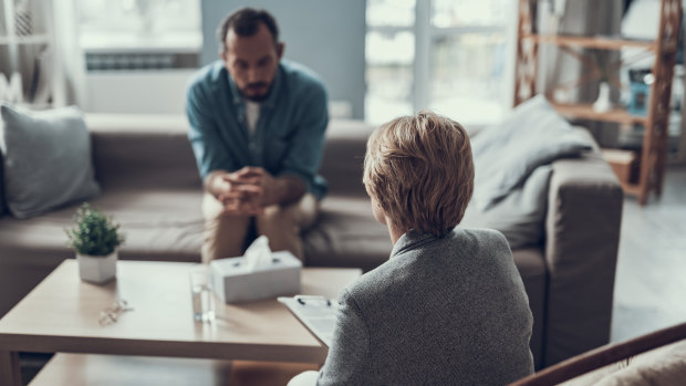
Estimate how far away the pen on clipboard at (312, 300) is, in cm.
158.8
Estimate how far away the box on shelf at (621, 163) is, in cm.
430.5
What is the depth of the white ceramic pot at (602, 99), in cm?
430.9
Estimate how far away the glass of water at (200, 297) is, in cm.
181.5
